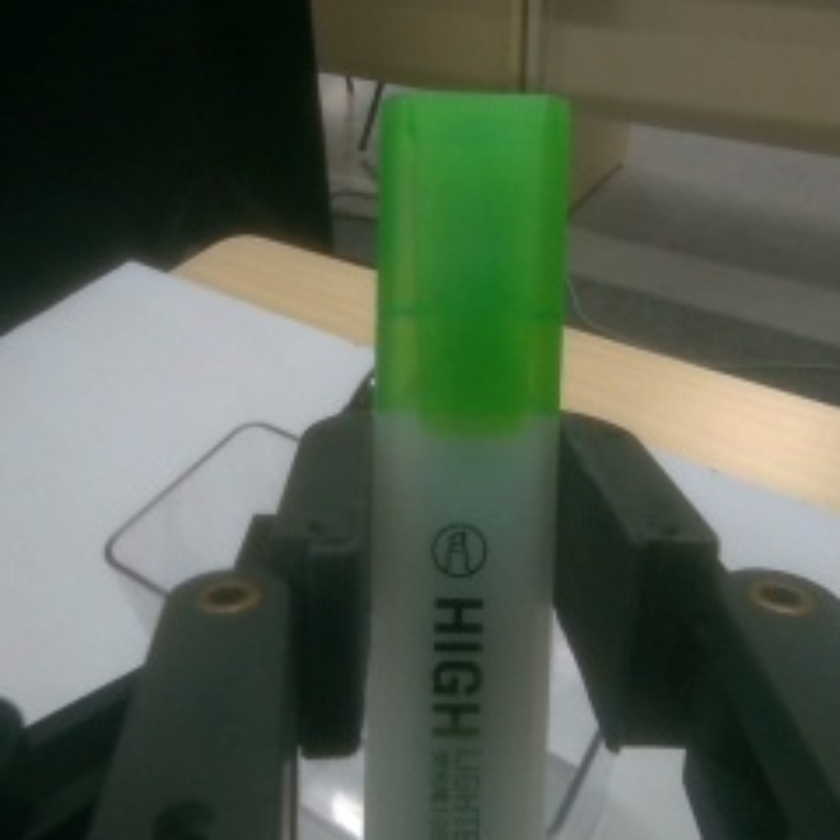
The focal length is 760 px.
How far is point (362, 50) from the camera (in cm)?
177.0
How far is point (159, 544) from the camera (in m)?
0.213
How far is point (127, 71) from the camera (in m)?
1.007
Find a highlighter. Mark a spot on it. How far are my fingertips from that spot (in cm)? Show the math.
Where the fingertips would meet: at (454, 464), depth: about 11.2 cm
Highlighter: at (474, 148), depth: about 8.0 cm
Forward = object depth - fingertip depth = 8.0 - 11.2 = -3.2 cm
Right of the fingertips: about 0.0 cm
Down from the fingertips: about -3.5 cm
Total distance = sqrt(forward^2 + right^2 + down^2) = sqrt((-3.2)^2 + 0.0^2 + (-3.5)^2) = 4.7 cm
